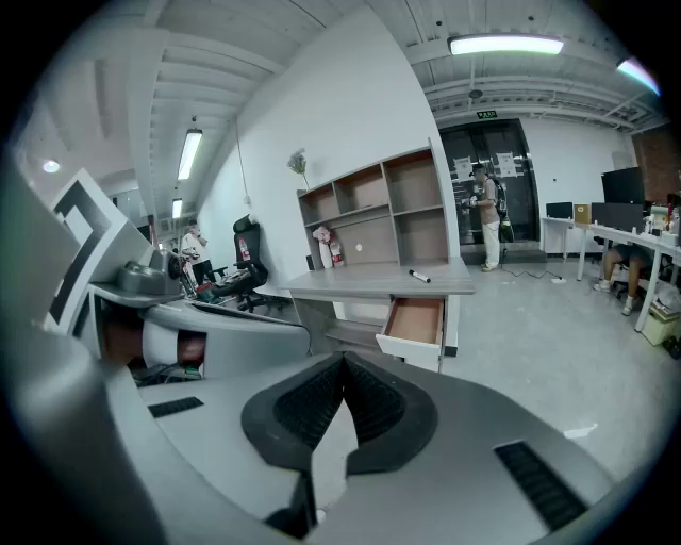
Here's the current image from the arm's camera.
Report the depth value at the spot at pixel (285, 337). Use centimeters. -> 9.8
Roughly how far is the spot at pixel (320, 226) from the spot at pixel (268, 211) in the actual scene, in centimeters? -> 78.7
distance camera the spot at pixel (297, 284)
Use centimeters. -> 91.4
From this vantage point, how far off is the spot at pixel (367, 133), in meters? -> 0.793
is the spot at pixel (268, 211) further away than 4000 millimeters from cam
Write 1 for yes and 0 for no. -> 0
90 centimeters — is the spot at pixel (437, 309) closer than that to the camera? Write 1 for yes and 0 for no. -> 1
